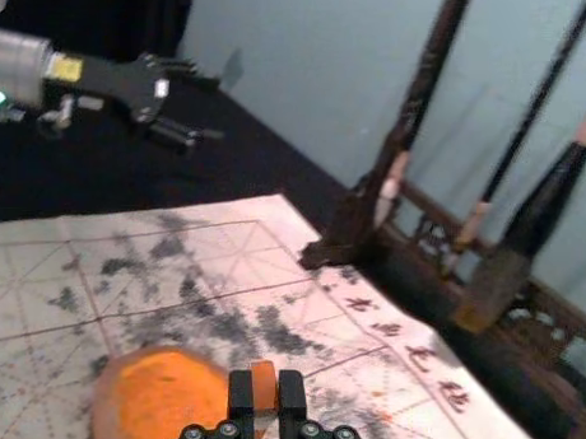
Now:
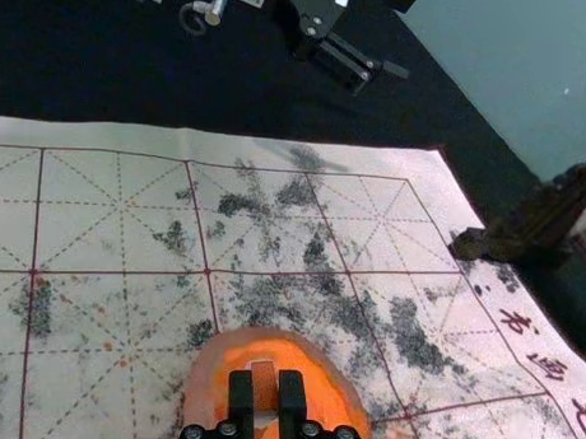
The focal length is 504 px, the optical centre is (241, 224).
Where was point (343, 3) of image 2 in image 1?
[163, 94]
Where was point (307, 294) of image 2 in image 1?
[186, 319]
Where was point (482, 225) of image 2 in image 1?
[318, 239]
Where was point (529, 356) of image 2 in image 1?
[372, 326]
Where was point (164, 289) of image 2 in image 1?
[64, 339]
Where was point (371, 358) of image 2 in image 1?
[246, 353]
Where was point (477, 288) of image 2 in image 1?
[325, 287]
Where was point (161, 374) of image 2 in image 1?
[71, 402]
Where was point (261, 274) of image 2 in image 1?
[145, 312]
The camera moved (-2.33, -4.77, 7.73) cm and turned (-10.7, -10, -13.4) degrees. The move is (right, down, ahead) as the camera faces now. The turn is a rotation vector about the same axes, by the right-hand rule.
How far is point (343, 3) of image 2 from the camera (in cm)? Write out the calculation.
Same point in image 1: (163, 94)
Lens distortion: small
With the camera's turn undone = (163, 94) rotated by (10.7, 10, 13.4) degrees = (294, -16)
Shift in x = 294 - 343 = -49 px
Pixels from centre = 294 - 241 = 53 px
Depth = (focal length * move right - pixels from centre * move ahead) / shift = (504 * (-2.33) - 53 * 7.73) / (-49) = (-1174.32 - 409.69) / (-49) = -1584.01 / (-49) = 32.3 cm
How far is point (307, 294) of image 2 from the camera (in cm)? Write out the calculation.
Same point in image 1: (186, 319)
Lens distortion: small
With the camera's turn undone = (186, 319) rotated by (10.7, 10, 13.4) degrees = (265, 219)
Shift in y = 219 - 294 = -75 px
Pixels from centre = 219 - 224 = -5 px
Depth = (focal length * move down - pixels from centre * move ahead) / shift = (504 * (-4.77) - (-5) * 7.73) / (-75) = (-2404.08 - (-38.65)) / (-75) = -2365.43 / (-75) = 31.5 cm
